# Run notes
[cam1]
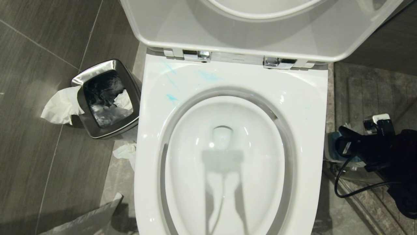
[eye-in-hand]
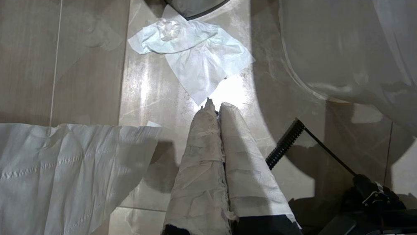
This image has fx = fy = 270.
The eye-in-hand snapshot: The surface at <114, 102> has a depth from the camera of 23 inches.
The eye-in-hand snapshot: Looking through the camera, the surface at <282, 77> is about 25 inches away.
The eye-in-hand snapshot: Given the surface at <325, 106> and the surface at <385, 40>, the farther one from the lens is the surface at <325, 106>.
